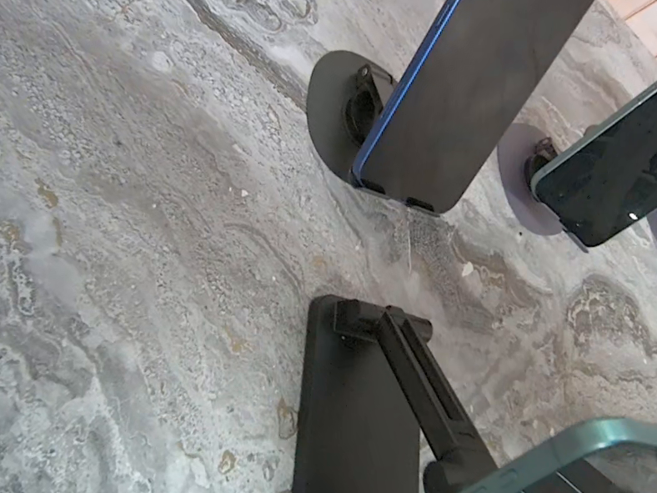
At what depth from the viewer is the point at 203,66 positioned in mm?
270

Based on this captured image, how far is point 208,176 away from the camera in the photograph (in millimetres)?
260

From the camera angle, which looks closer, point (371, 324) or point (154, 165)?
point (154, 165)

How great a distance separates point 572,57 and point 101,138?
415mm

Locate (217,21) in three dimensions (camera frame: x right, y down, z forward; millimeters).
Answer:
(-57, -108, 280)

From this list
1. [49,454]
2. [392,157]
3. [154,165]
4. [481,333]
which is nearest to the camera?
[49,454]

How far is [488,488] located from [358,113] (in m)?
0.203

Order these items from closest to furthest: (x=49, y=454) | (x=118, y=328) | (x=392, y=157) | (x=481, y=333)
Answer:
(x=49, y=454), (x=118, y=328), (x=392, y=157), (x=481, y=333)

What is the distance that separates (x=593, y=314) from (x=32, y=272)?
0.369m

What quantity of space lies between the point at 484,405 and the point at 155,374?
7.65 inches

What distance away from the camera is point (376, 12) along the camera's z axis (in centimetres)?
35.1

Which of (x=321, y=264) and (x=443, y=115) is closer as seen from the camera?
(x=443, y=115)

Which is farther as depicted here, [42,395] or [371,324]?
[371,324]

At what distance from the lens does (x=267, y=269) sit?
0.881 feet

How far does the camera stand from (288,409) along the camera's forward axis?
261 millimetres

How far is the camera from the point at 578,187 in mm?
342

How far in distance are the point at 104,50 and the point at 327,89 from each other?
12.0cm

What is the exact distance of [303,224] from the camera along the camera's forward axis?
285 mm

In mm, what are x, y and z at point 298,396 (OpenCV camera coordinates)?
(-14, 64, 265)

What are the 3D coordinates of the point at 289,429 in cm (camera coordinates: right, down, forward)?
(-1.8, 7.6, 25.9)

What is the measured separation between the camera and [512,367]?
0.354 meters

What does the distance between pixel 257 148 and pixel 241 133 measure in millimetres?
10

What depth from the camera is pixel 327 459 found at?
0.261 metres
